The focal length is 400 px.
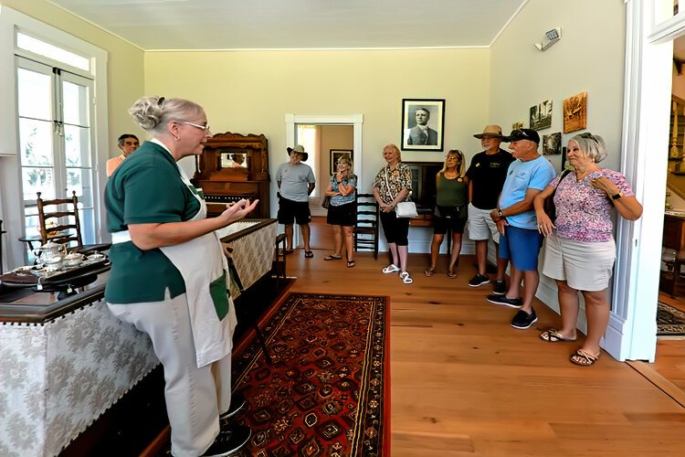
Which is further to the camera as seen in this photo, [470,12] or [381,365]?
[470,12]

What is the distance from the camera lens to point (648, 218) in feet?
7.94

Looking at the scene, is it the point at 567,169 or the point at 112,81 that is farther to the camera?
the point at 112,81

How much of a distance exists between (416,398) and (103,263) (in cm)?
182

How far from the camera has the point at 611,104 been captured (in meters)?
2.70

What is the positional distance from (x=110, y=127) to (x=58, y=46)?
1157 mm

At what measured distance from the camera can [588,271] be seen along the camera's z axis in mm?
2430

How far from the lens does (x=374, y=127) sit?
602 cm

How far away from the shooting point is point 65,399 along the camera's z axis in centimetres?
137

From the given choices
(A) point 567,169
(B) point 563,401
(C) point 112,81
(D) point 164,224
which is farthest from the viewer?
(C) point 112,81

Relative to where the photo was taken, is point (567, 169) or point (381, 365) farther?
point (567, 169)

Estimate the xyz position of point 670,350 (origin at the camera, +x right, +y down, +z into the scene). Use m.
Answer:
(2.22, 0.82, 2.72)

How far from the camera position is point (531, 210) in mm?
3066

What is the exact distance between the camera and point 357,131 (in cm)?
603

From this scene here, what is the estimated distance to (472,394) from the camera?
2166mm

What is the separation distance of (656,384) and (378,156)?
14.6 ft

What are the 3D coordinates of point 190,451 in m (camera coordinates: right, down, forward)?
(-0.57, 0.84, 1.52)

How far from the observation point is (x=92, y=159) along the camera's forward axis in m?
5.15

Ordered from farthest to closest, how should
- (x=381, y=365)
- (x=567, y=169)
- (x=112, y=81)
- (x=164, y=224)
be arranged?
(x=112, y=81), (x=567, y=169), (x=381, y=365), (x=164, y=224)

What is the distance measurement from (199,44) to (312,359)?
5.15m

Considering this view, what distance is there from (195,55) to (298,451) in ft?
19.8

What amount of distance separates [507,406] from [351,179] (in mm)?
3371

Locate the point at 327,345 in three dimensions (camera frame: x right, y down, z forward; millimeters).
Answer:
(-103, 795, 2752)
